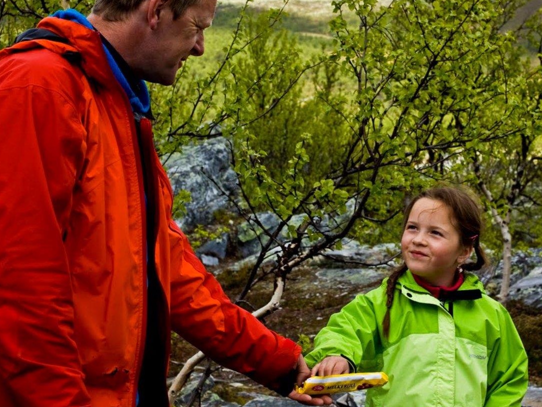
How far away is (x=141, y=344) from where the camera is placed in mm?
2134

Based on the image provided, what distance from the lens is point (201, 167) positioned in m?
8.00

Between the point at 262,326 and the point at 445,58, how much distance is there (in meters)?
2.87

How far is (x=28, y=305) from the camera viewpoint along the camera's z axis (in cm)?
179

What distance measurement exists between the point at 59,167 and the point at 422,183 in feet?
11.0

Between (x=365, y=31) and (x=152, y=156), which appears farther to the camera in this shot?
(x=365, y=31)

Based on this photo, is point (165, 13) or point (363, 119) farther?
point (363, 119)

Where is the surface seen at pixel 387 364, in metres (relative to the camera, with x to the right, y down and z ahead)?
(0.48, 0.66, 3.16)

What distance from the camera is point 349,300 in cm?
1430

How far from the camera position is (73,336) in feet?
6.41

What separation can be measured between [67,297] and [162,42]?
80cm

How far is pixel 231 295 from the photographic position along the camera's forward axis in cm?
1497

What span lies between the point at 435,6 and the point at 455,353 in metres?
3.00

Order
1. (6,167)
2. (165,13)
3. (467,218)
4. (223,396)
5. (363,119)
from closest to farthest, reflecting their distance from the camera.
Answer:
1. (6,167)
2. (165,13)
3. (467,218)
4. (363,119)
5. (223,396)

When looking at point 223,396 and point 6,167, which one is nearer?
point 6,167

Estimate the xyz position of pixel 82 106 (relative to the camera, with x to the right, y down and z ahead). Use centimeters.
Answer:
(-47, -25, 201)

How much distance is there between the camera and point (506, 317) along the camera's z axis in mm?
3258

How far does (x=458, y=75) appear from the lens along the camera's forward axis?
18.4 ft

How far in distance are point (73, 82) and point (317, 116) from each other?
16.1 meters

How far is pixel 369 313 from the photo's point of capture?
3.23 metres

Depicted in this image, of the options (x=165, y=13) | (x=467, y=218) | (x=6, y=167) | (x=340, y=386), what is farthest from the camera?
(x=467, y=218)

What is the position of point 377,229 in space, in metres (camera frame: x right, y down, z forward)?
(1.35, 0.33, 9.77)

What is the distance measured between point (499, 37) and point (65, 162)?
4.99 m
